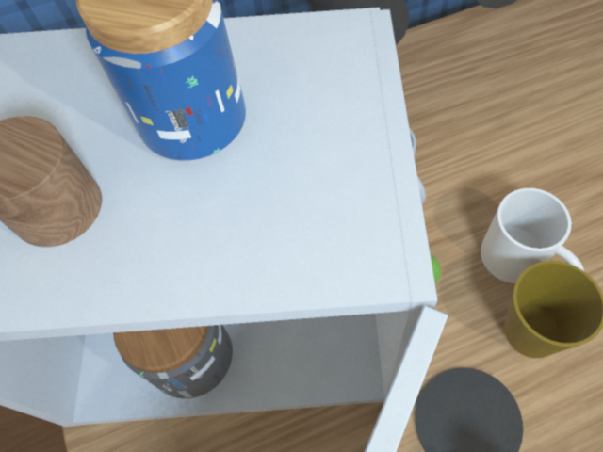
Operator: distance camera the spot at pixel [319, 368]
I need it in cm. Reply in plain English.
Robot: Approximately 56.8cm.
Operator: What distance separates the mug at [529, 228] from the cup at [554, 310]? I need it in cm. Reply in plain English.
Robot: I'd say 10.0cm.
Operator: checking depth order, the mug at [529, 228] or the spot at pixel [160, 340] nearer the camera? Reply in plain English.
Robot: I'd say the spot at pixel [160, 340].
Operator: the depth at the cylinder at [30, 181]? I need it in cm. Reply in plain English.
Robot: 29.6cm from the camera.
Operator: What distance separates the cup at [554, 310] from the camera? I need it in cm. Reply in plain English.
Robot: Roughly 57.5cm.
